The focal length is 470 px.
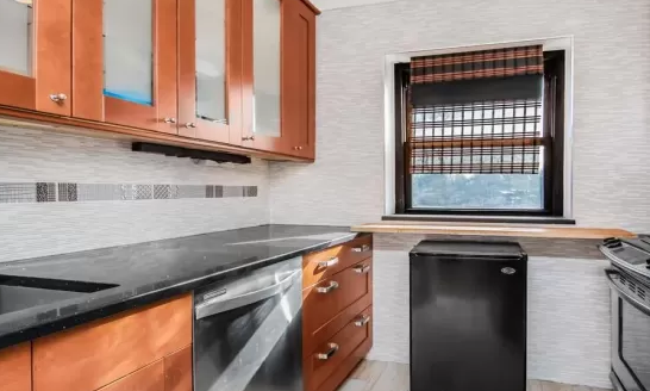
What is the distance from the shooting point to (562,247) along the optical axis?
268 cm

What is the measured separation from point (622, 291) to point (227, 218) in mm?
2069

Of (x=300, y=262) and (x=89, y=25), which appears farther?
(x=300, y=262)

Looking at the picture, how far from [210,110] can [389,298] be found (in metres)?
1.69

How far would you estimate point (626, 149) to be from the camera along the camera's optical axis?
2.55m

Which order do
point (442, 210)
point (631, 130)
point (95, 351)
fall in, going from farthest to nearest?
point (442, 210) → point (631, 130) → point (95, 351)

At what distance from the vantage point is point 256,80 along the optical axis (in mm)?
2436

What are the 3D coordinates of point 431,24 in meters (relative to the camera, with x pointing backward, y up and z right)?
(-2.94, 1.06, 0.66)

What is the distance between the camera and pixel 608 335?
2586mm

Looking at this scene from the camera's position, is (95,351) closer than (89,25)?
Yes

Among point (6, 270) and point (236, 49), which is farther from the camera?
point (236, 49)

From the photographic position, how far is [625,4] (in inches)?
101

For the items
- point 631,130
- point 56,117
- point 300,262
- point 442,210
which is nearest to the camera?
point 56,117

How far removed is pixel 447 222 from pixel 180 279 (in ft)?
6.59

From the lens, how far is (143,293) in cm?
115

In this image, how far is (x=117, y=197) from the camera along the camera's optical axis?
2.02m

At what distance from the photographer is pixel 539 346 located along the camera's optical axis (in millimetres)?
2709

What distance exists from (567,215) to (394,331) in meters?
1.27

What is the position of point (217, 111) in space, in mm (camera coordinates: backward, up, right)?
(-2098, 366, -470)

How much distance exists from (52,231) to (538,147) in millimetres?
2553

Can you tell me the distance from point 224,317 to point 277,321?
35 centimetres

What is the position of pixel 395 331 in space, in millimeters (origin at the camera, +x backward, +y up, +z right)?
(-3011, -888, 463)

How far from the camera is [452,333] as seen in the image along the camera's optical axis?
7.54 feet
